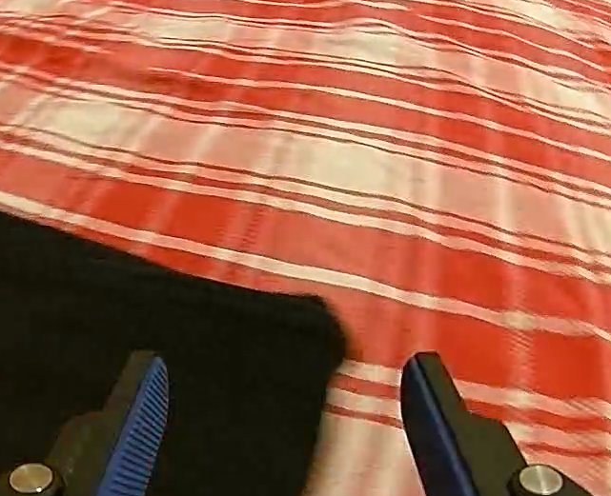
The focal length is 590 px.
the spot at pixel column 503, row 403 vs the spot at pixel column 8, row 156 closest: The spot at pixel column 503, row 403
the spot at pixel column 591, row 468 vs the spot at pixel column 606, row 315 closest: The spot at pixel column 591, row 468
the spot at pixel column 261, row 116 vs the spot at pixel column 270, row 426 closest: The spot at pixel column 270, row 426
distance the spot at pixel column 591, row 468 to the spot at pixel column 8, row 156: 33.0 centimetres
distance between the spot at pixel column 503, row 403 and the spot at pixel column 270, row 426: 8.5 centimetres
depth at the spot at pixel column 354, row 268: 25.2 centimetres
